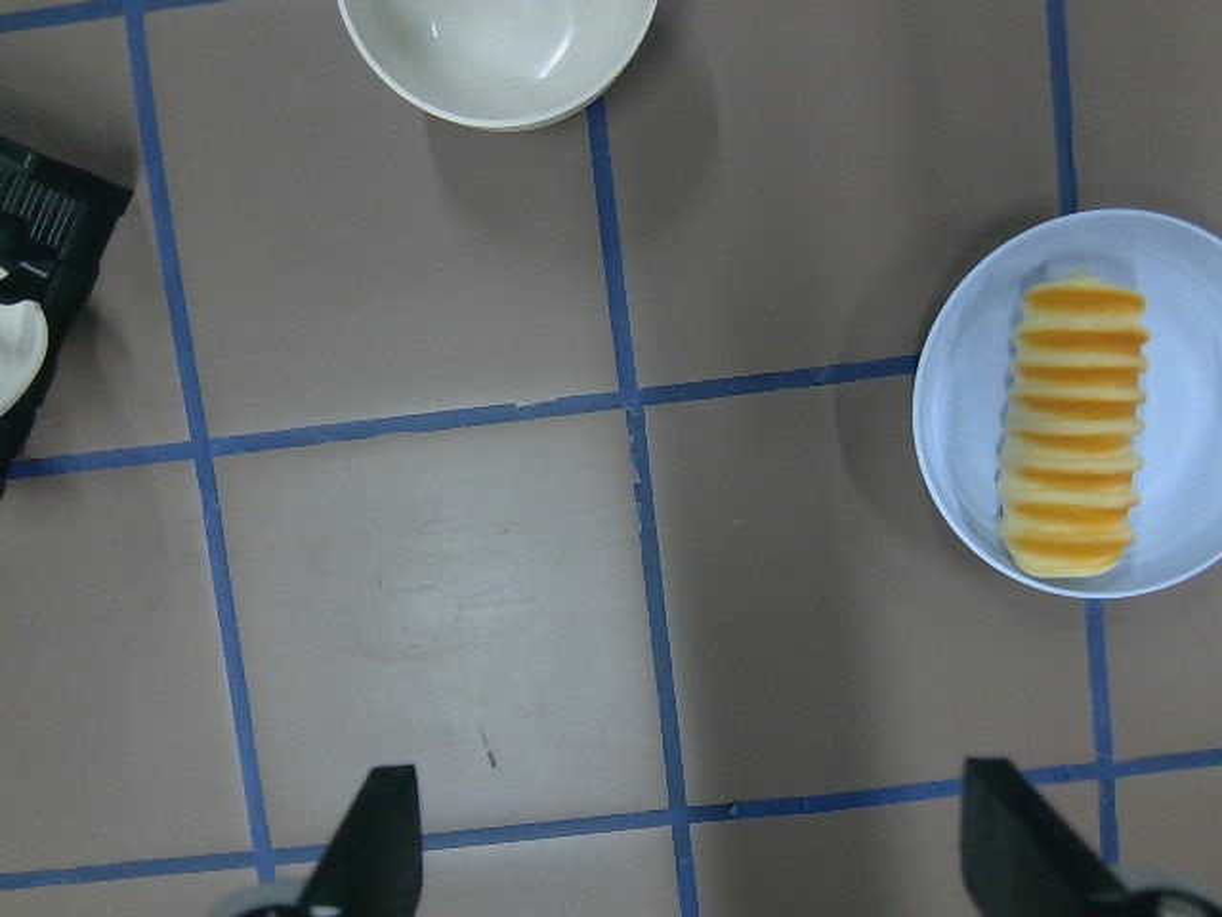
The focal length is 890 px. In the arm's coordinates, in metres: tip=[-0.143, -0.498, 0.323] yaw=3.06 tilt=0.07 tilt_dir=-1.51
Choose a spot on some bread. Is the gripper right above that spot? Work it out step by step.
Bread: pixel (1072, 463)
Where the gripper would land: (650, 539)
Error right in the picture ≈ 0.208 m
Error up in the picture ≈ 0.039 m
Picture right, in the arm's axes = (cos(yaw), sin(yaw)) = (cos(3.06), sin(3.06)) = (-0.997, 0.082)
Picture up, in the arm's axes = (-sin(yaw), cos(yaw)) = (-0.082, -0.997)
Move = error right × picture right + error up × picture up = 0.208 × (-0.997, 0.082) + 0.039 × (-0.082, -0.997) = (-0.211, -0.022) m
Goal = tip + move = (-0.143, -0.498) + (-0.211, -0.022) = (-0.354, -0.520) m
Length of the move = √((-0.211)² + (-0.022)²) = 0.212 m
Lined up (within 0.02 m)? 0.212 ≥ 0.02, so no
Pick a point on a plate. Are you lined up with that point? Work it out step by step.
Plate: pixel (1156, 253)
Where the gripper would land: (650, 539)
Error right in the picture ≈ 0.266 m
Error up in the picture ≈ 0.146 m
Picture right, in the arm's axes = (cos(yaw), sin(yaw)) = (cos(3.06), sin(3.06)) = (-0.997, 0.082)
Picture up, in the arm's axes = (-sin(yaw), cos(yaw)) = (-0.082, -0.997)
Move = error right × picture right + error up × picture up = 0.266 × (-0.997, 0.082) + 0.146 × (-0.082, -0.997) = (-0.277, -0.124) m
Goal = tip + move = (-0.143, -0.498) + (-0.277, -0.124) = (-0.420, -0.622) m
Length of the move = √((-0.277)² + (-0.124)²) = 0.303 m
Lined up (within 0.02 m)? 0.303 ≥ 0.02, so no
